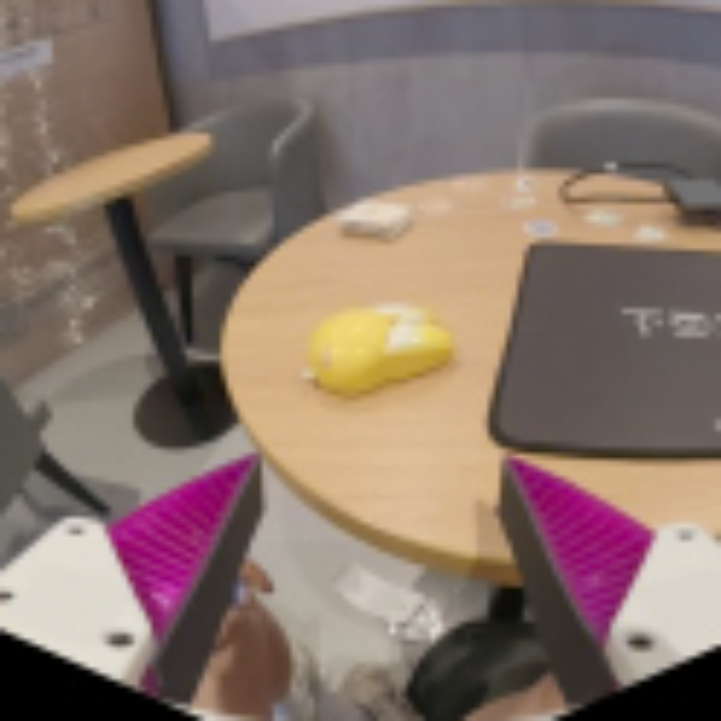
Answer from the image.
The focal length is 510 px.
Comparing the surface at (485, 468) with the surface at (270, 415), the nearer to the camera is the surface at (485, 468).
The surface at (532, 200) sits 52.8 cm from the camera.
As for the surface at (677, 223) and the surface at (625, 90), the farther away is the surface at (625, 90).
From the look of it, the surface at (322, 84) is 161.5 cm from the camera.
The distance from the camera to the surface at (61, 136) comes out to 157.4 cm.
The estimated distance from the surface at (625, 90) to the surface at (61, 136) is 197.9 cm.
